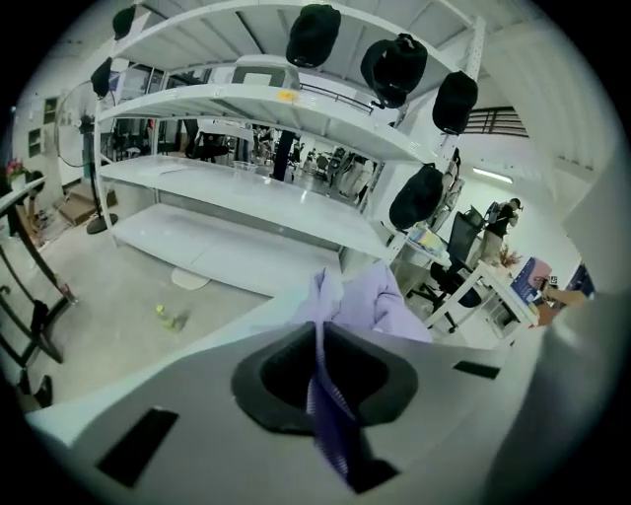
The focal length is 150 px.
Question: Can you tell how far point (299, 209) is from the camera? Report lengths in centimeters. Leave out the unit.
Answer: 65

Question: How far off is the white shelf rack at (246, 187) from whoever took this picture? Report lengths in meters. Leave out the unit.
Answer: 0.66

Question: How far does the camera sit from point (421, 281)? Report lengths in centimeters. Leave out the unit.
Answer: 155

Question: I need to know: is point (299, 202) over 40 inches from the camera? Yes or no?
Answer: no

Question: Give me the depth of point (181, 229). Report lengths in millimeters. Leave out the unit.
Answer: 891

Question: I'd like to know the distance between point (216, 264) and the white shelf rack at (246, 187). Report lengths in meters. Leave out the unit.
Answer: 0.48

